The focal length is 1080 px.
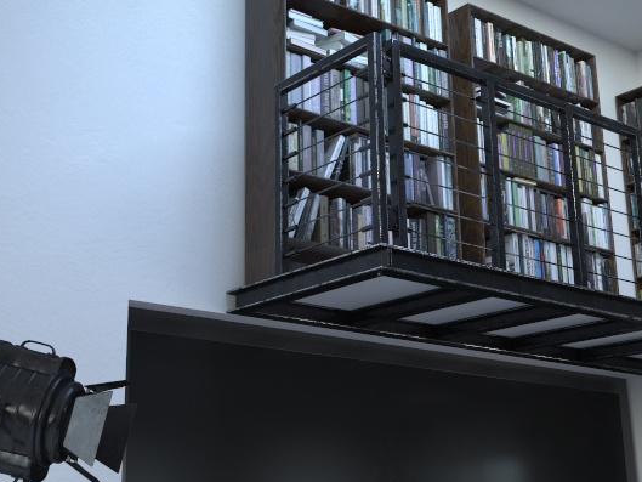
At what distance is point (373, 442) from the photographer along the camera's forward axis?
4984 millimetres

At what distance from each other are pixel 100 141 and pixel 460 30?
7.02 ft

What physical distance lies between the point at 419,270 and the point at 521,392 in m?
2.04

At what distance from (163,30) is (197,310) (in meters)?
1.21

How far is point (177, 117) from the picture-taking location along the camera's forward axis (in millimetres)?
4519

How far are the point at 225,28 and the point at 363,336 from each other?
1.54m

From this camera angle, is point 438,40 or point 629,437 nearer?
point 438,40

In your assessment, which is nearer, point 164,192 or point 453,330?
point 164,192

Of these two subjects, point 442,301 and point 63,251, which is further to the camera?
point 442,301

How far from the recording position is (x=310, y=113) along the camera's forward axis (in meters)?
4.61

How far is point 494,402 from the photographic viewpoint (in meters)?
5.57

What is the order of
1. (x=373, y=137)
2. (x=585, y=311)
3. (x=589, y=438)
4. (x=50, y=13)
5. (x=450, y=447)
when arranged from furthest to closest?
(x=589, y=438), (x=450, y=447), (x=585, y=311), (x=50, y=13), (x=373, y=137)

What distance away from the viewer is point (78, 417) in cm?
301

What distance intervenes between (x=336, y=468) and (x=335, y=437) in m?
0.13

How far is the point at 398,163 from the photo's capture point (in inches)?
156

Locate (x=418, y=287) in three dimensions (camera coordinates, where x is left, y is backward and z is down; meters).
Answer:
(-0.39, -4.38, 0.19)

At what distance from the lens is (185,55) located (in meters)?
4.62

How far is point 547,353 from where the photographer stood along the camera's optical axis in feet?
18.6

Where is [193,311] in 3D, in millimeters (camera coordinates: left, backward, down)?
(524, -4405, 289)

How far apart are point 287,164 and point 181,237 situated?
20.8 inches

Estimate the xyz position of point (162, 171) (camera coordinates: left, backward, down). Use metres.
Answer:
(0.66, -4.41, -0.29)

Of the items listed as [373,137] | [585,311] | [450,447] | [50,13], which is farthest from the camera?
[450,447]

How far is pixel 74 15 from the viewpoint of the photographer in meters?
4.30
